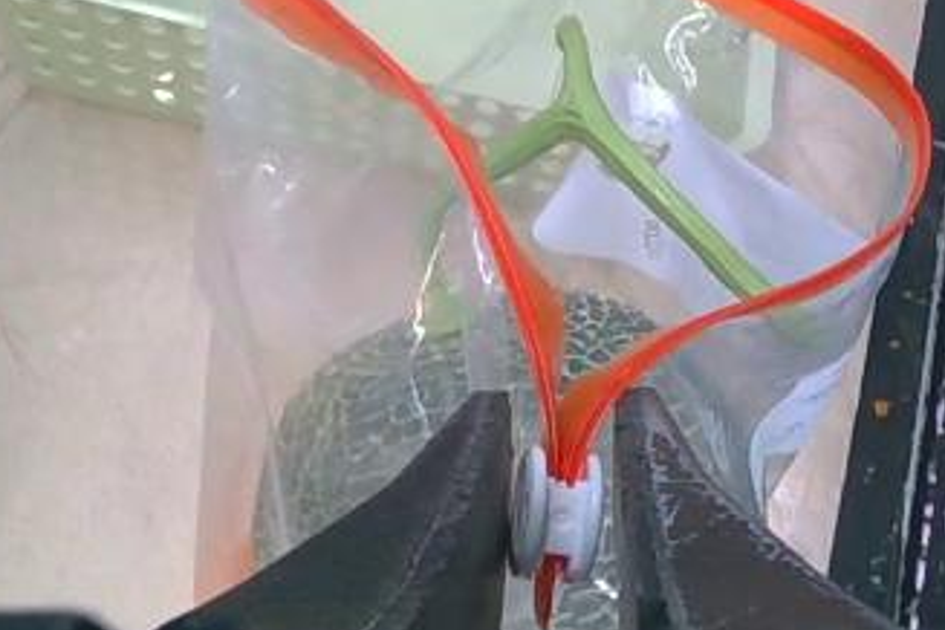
fingertip advance needed to reach the round grey-green netted melon - 2.1 centimeters
the round grey-green netted melon left/right of gripper - left
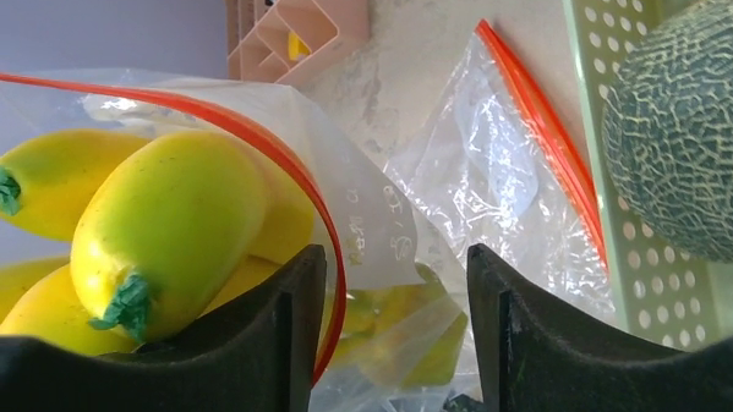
fingertip advance needed to reach the grey-green melon - 4.9 centimeters
the grey-green melon left/right of gripper - right
